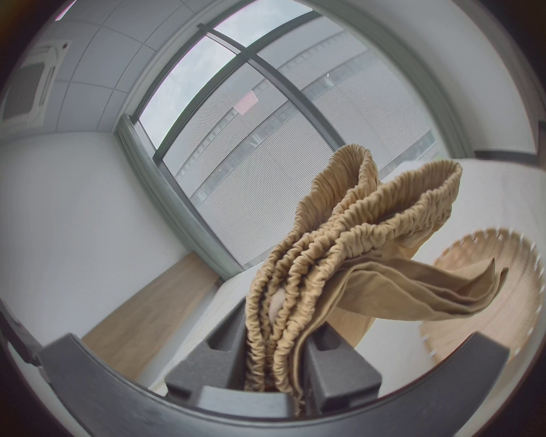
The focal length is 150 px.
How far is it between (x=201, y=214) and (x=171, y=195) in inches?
13.67

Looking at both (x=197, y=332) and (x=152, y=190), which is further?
(x=152, y=190)

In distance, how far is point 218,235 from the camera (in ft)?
4.692

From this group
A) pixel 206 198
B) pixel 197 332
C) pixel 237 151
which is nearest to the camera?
pixel 197 332

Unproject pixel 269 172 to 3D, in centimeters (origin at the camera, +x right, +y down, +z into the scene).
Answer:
(-1.8, -35.0, 107.8)

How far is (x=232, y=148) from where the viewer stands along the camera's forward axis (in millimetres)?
1075

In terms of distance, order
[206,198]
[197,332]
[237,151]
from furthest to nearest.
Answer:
[206,198] > [237,151] > [197,332]

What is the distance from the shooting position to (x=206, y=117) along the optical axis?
3.364 feet

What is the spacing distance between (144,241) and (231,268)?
2.793ft

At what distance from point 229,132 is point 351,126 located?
0.919 metres

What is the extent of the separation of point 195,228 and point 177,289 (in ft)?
1.890

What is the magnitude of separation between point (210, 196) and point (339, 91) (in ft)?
4.474

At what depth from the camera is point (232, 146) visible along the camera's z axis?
3.498 ft

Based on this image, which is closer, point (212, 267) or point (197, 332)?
point (197, 332)

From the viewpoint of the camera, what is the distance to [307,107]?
0.880 meters

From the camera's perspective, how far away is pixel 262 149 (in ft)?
3.371

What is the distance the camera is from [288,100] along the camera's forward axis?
88.9cm

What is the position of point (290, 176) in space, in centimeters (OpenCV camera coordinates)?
(13.4, -31.6, 105.7)

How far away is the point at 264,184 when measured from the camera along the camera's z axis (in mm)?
1118

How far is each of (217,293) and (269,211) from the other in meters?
0.902

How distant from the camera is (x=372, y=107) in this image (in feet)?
2.508

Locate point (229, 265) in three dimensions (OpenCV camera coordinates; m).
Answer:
(-0.417, 0.452, 1.390)

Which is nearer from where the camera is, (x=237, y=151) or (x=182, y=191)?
(x=237, y=151)
